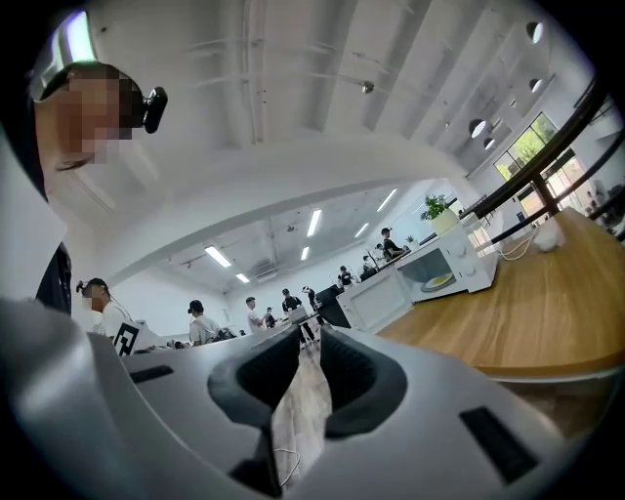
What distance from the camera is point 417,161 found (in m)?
2.72

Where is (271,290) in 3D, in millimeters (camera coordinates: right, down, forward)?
(-1468, 1346, 5139)

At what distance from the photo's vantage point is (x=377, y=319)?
650mm

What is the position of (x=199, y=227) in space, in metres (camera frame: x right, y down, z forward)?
(-1.171, -0.273, 1.303)

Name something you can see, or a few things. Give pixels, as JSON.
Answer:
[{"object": "microwave", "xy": [430, 273]}]

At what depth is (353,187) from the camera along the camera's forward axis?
196.3cm

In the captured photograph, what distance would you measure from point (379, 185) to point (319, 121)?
1591 mm

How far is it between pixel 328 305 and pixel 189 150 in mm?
2696

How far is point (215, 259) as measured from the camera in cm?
309.2

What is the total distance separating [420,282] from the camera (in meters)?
0.72

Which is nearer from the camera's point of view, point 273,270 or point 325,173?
point 325,173

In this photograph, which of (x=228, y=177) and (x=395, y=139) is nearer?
(x=228, y=177)

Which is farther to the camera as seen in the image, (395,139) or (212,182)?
(395,139)

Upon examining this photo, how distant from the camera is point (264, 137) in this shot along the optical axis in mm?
1822

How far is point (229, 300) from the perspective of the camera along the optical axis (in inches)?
191.91

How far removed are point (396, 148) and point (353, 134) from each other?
110.8 centimetres

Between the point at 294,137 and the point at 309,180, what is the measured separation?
1098mm

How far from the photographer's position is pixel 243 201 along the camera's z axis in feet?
4.89
